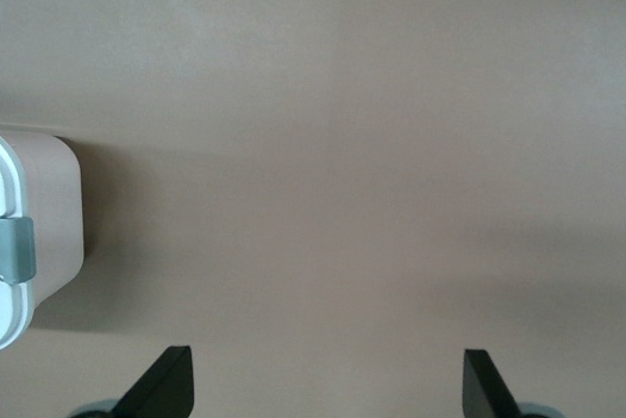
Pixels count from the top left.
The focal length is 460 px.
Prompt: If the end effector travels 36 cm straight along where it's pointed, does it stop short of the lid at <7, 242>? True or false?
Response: false

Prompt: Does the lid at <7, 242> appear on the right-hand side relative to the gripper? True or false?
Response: false

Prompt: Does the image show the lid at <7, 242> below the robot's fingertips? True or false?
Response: false

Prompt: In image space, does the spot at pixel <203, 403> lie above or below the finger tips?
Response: below

